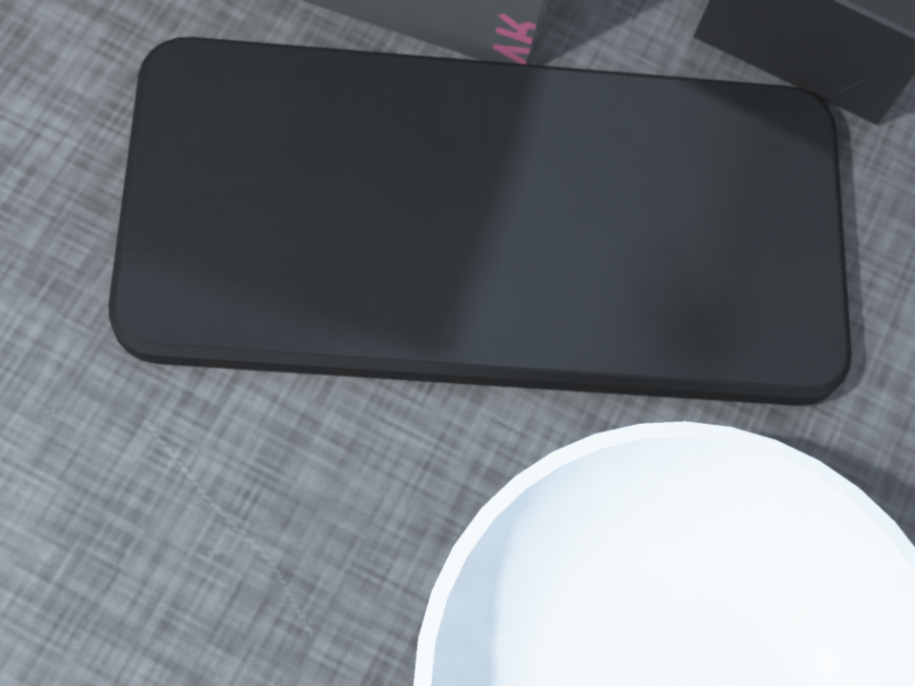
How far into the scene is the phone seen at 480,225, counting from the camera? 31.2cm
how far away is the surface at 806,615 from the camera in this shot 28.9cm
So how far away from us is the surface at 836,265 in this picture? 31.7cm
